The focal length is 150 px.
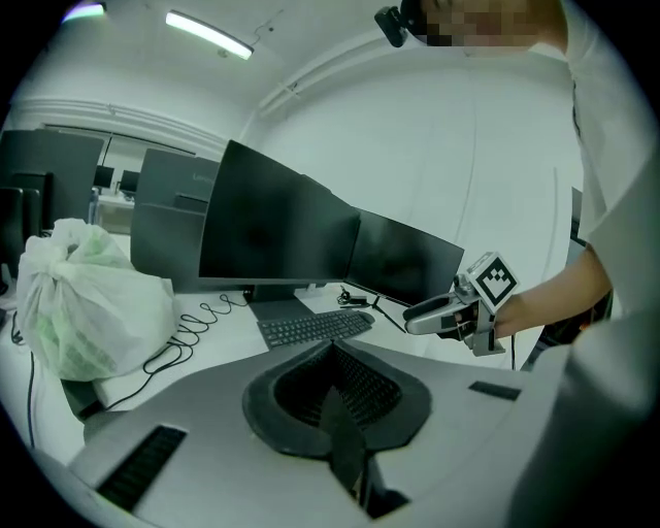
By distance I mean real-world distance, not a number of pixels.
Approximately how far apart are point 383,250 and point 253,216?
1.884 feet

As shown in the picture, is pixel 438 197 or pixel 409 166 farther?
pixel 409 166

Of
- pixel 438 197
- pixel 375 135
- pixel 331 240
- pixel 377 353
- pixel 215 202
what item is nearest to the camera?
pixel 377 353

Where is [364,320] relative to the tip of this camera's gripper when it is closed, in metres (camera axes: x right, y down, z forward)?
(0.134, 0.187, 0.517)

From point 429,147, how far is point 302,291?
1159mm

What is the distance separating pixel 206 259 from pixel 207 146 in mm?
3226

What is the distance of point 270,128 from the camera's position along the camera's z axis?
2.371m

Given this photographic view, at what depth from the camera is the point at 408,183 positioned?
2.780ft

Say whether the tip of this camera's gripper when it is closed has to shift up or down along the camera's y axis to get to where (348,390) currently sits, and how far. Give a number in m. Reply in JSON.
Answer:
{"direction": "down", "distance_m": 0.028}

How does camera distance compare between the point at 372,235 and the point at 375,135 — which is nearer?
the point at 372,235

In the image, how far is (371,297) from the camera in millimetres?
886

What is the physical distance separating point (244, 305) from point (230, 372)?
46.8 centimetres

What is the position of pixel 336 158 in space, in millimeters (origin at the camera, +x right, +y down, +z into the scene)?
(52, -953, 1250)

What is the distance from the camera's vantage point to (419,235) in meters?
0.668

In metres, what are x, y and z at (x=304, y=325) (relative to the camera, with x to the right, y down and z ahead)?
(-0.079, 0.187, 0.446)

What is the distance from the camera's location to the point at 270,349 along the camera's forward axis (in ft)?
1.040

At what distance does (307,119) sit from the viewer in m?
1.650

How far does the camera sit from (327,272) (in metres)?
0.600

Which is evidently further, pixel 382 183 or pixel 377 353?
pixel 382 183

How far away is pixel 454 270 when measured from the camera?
0.629m

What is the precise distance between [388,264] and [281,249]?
0.502 meters

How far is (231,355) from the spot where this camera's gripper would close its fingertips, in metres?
0.317

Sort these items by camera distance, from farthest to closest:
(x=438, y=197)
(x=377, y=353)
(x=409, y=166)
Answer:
(x=409, y=166), (x=438, y=197), (x=377, y=353)

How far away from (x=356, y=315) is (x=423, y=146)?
1103mm

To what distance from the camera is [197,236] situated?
351mm

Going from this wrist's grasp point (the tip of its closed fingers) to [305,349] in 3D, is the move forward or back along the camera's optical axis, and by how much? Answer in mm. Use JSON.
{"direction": "back", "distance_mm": 18}

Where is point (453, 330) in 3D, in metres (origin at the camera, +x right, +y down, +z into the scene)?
(0.221, 0.122, 0.226)
